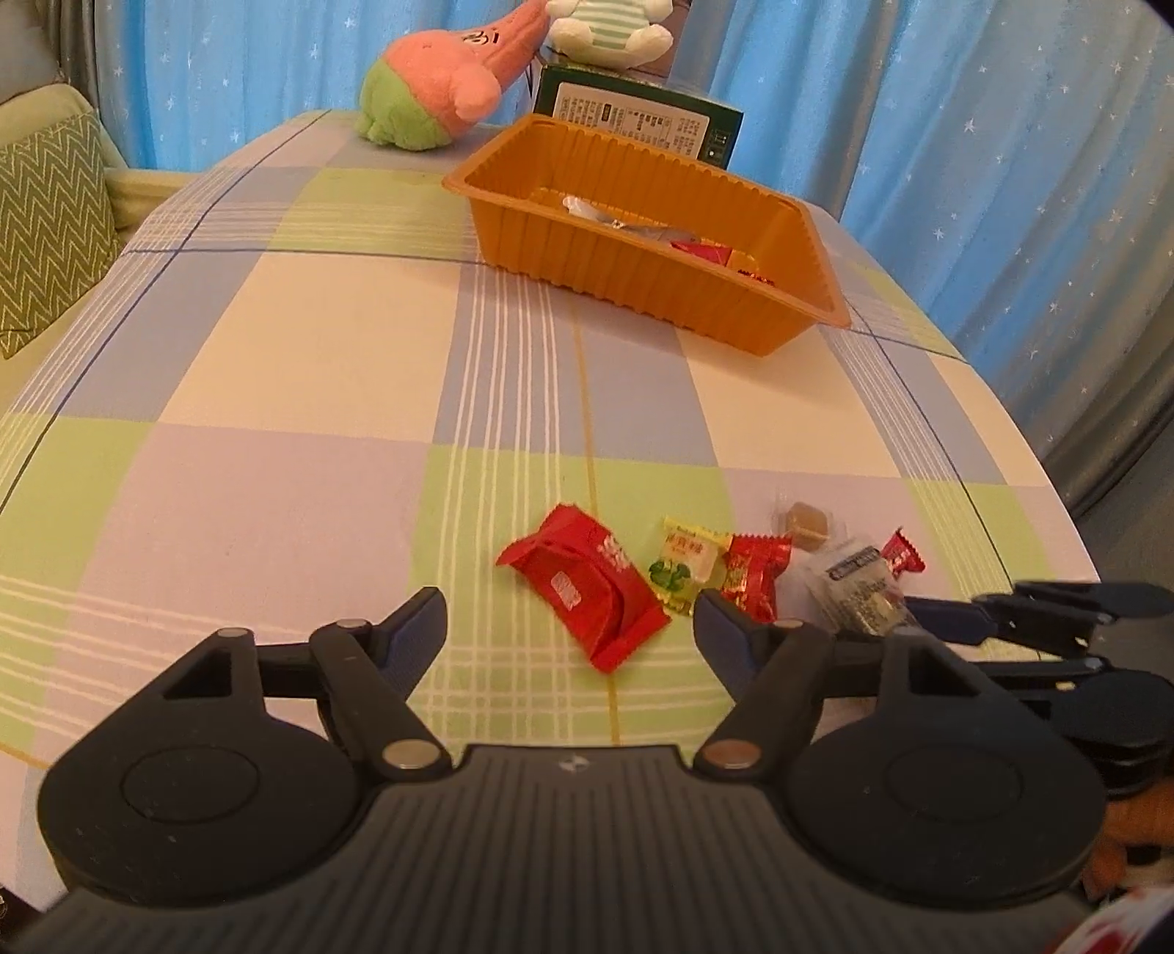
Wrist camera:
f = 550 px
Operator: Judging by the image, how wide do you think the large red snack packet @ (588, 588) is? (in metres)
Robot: 0.034m, roughly.
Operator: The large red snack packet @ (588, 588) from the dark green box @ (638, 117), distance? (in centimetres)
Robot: 45.6cm or so.
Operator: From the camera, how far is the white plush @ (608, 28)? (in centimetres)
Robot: About 39.6cm from the camera.
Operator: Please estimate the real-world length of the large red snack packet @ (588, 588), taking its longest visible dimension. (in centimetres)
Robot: It's 6.0cm long.
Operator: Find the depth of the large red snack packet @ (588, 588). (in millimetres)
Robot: Looks like 196mm.
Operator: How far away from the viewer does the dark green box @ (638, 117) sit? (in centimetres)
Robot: I'd estimate 44.6cm.
